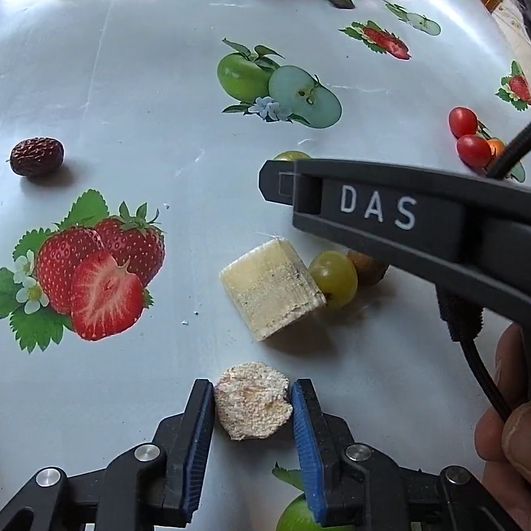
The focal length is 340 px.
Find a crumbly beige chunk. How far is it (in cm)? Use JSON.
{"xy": [251, 393], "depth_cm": 11.5}
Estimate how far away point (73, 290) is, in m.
0.131
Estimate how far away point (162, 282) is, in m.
0.142
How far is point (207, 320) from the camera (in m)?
0.141
